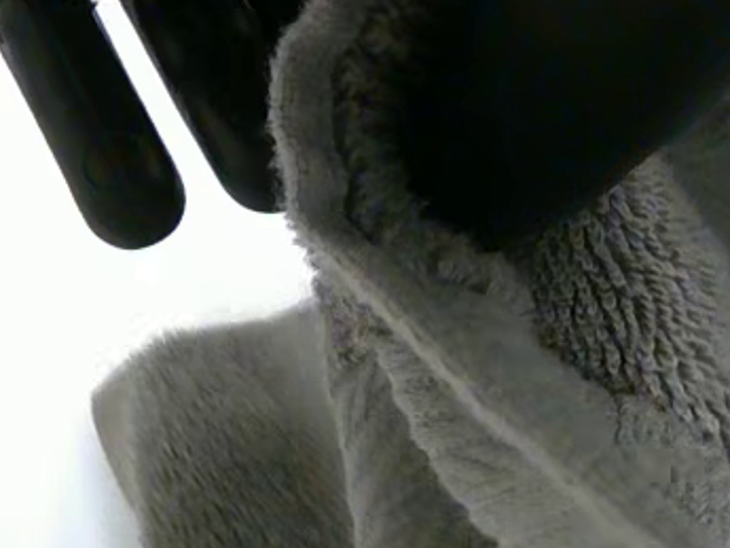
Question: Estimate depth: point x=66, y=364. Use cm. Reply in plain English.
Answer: Seen from the camera, point x=66, y=364 lies at a depth of 35.5 centimetres.

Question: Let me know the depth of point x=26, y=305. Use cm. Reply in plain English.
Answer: Looking through the camera, point x=26, y=305 is about 39.4 centimetres away.

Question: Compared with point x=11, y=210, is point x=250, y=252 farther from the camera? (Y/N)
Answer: N

